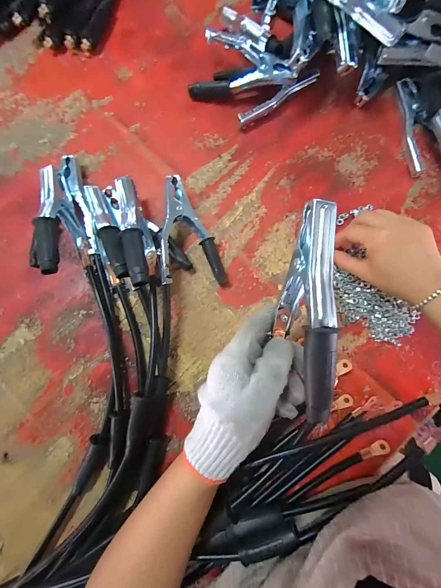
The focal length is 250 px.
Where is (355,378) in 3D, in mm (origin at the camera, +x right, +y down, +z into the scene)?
(170, 107, 322)

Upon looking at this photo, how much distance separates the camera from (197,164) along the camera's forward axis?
360mm

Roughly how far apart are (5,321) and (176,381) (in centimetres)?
23.1

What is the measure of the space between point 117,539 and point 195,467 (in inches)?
4.27

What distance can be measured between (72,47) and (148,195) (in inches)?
10.21

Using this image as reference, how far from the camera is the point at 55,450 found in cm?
30.7

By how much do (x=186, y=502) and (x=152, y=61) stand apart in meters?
0.556

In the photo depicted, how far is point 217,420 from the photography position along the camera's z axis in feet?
0.658

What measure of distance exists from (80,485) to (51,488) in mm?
44

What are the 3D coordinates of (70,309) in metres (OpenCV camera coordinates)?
(-0.195, 0.020, 0.331)

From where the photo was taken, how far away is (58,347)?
1.048 feet

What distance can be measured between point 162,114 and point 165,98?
0.028 metres

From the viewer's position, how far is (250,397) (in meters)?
0.196

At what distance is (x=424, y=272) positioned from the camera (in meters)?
0.258

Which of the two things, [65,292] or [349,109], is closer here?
[65,292]

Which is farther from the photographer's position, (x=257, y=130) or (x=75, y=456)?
(x=257, y=130)

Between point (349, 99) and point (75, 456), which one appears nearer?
point (75, 456)

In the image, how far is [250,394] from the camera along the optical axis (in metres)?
0.197

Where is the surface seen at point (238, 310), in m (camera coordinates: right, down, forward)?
(0.023, 0.021, 0.333)

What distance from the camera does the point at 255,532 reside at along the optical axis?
0.867 feet

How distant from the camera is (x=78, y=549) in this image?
272mm
